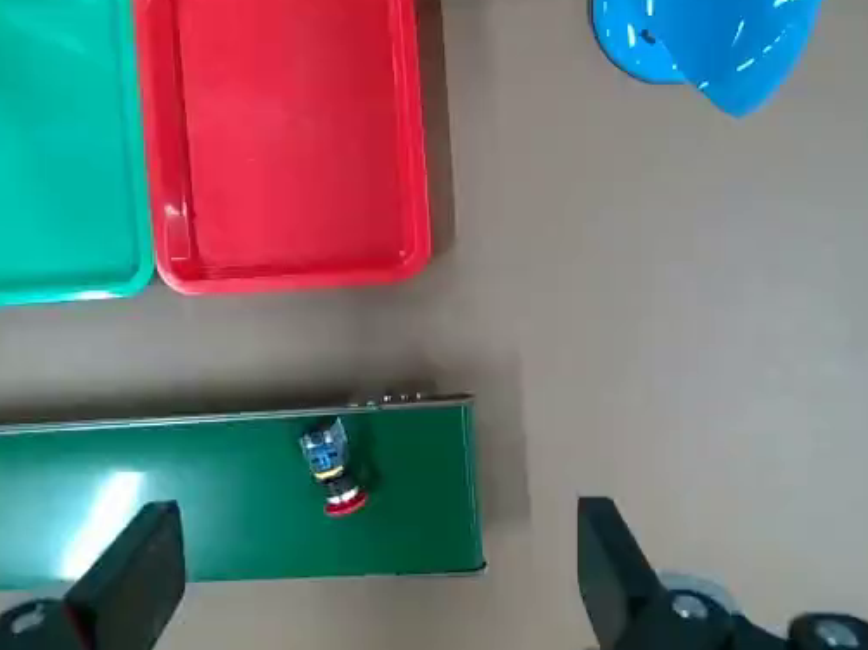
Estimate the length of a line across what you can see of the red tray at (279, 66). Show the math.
Real size ≈ 25.9 cm
Opposite edges: (145, 120), (419, 97)
Size in the image = √((419 − 145)² + (120 − 97)²) = 275 px
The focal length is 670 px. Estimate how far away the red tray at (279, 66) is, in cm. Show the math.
Distance = focal length × real size ÷ size in the image = 670 × 25.9 ÷ 275 = 63.1 cm
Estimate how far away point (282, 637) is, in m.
0.680
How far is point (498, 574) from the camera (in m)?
0.661
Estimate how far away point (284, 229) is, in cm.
65.2
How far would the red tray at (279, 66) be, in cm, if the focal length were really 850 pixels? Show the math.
Distance = focal length × real size ÷ size in the image = 850 × 25.9 ÷ 275 = 80.1 cm
